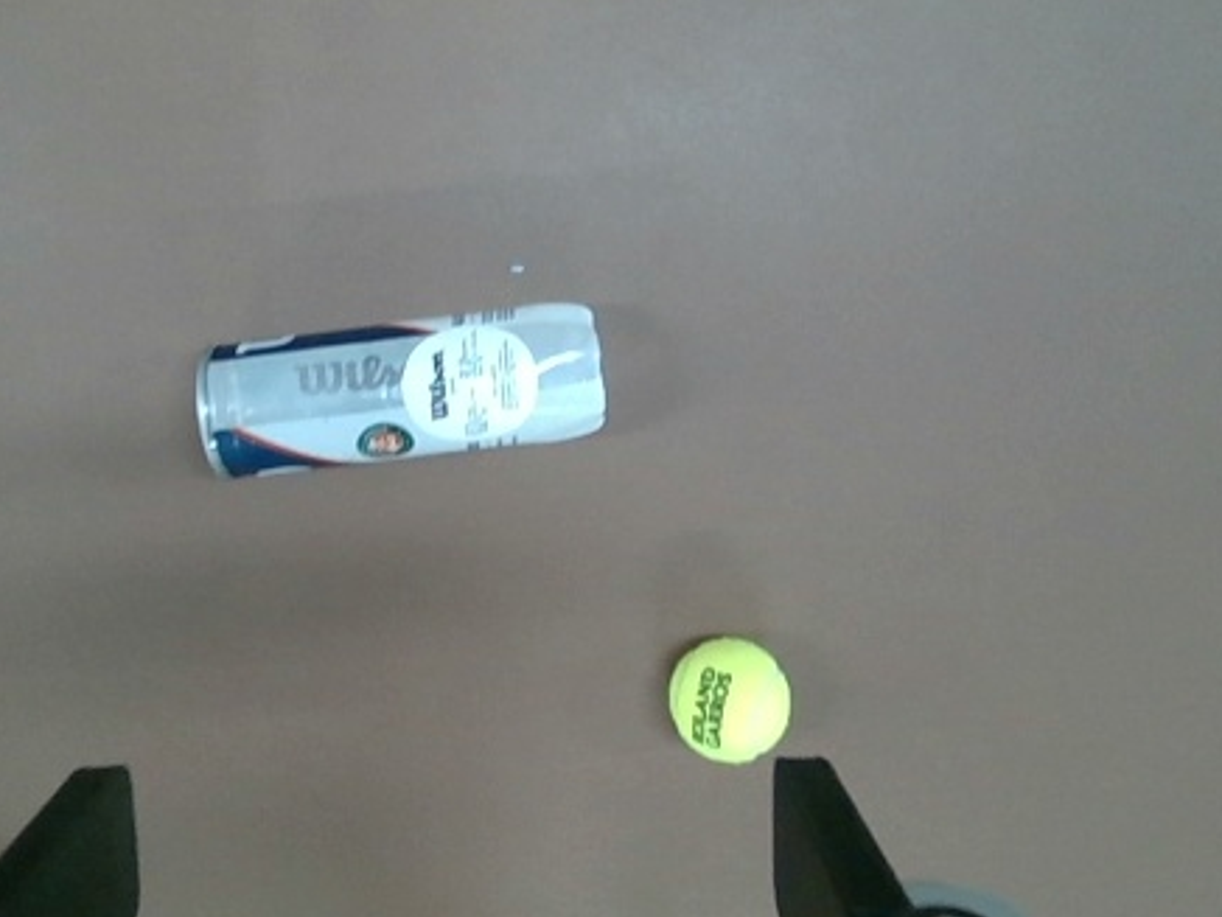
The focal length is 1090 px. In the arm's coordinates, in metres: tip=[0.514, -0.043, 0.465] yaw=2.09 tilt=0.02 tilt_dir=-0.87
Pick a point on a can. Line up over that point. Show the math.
Can: at (505, 377)
Where the gripper would land: (514, 405)
Gap right in the image ≈ -0.004 m
Gap up in the image ≈ 0.015 m
Image right, in the arm's axes = (cos(yaw), sin(yaw)) = (cos(2.09), sin(2.09)) = (-0.496, 0.868)
Image up, in the arm's axes = (-sin(yaw), cos(yaw)) = (-0.868, -0.496)
Move = gap right * image right + gap up * image up = -0.004 * (-0.496, 0.868) + 0.015 * (-0.868, -0.496) = (-0.011, -0.011) m
Goal = tip + move = (0.514, -0.043) + (-0.011, -0.011) = (0.503, -0.054) m
Distance to move = sqrt((-0.011)^2 + (-0.011)^2) = 0.016 m
Lined up before the move (within 0.02 m)? 0.016 < 0.02, so yes
